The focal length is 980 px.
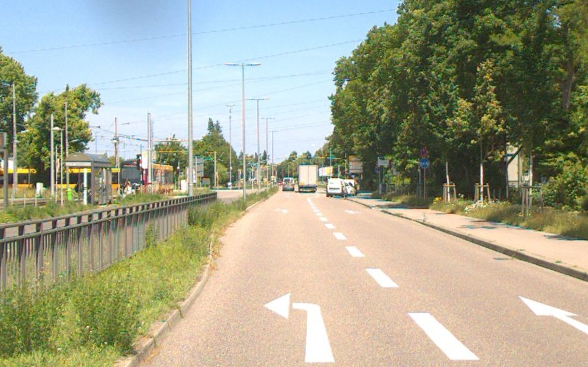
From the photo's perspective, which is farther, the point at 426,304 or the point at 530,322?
the point at 426,304

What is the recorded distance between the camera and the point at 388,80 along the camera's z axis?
78.2m

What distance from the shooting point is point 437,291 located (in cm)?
1412

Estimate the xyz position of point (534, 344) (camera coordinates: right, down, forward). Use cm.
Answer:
(232, 148, 943)

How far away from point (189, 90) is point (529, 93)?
11607 millimetres

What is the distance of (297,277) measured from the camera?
15.8 metres

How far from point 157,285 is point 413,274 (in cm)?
508

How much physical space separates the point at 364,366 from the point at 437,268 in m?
9.86

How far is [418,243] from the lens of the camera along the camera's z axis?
25.0 metres

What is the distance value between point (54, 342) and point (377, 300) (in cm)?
556

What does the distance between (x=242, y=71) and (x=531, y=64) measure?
106ft

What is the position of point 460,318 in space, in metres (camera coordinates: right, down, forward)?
(1.90, 1.47, 11.17)

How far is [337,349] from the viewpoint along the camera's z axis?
903cm

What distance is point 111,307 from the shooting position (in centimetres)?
792

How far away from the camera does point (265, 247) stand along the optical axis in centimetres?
2285

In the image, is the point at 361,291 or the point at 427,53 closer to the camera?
the point at 361,291

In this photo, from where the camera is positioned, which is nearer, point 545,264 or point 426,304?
point 426,304

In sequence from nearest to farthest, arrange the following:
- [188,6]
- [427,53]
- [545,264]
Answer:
1. [545,264]
2. [188,6]
3. [427,53]

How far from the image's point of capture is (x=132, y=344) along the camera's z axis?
801cm

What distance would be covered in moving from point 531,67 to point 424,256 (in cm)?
1442

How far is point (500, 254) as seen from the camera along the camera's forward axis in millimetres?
21723

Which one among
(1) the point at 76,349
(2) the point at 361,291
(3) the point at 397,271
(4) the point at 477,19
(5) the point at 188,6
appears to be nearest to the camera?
(1) the point at 76,349

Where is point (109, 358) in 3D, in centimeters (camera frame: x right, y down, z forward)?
(-144, 131, 771)
